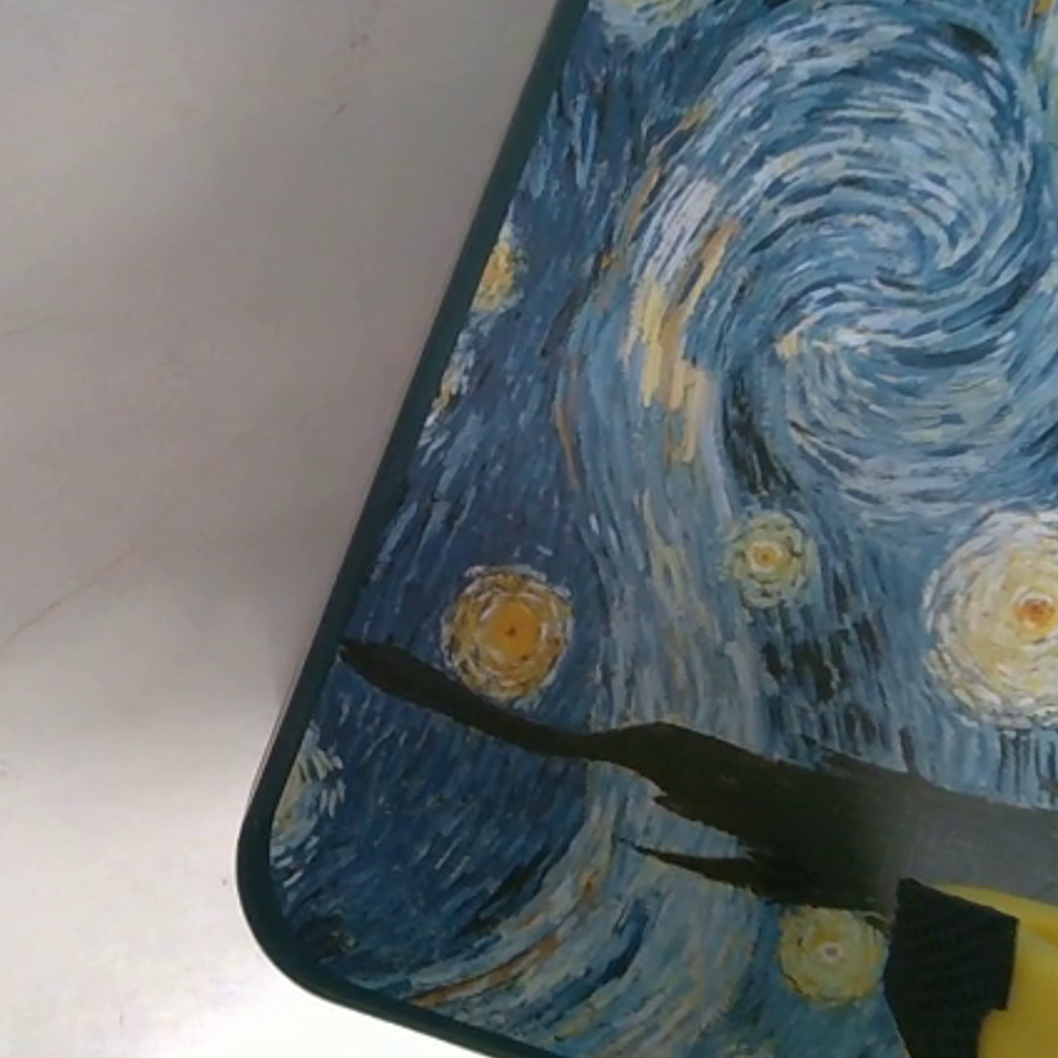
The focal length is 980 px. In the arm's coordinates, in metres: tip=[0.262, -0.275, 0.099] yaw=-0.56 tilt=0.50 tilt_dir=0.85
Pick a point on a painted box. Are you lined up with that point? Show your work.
Painted box: pixel (782, 477)
Where the gripper would land: (363, 782)
Error right in the picture ≈ 0.041 m
Error up in the picture ≈ 0.044 m
Picture right, in the arm's axes = (cos(yaw), sin(yaw)) = (cos(-0.56), sin(-0.56)) = (0.847, -0.531)
Picture up, in the arm's axes = (-sin(yaw), cos(yaw)) = (0.531, 0.847)
Move = error right · picture right + error up · picture up = 0.041 · (0.847, -0.531) + 0.044 · (0.531, 0.847) = (0.058, 0.015) m
New position = tip + move = (0.262, -0.275) + (0.058, 0.015) = (0.320, -0.260) m
Distance to move = √(0.058² + 0.015²) = 0.060 m
Lined up (within 0.02 m)? 0.060 ≥ 0.02, so no
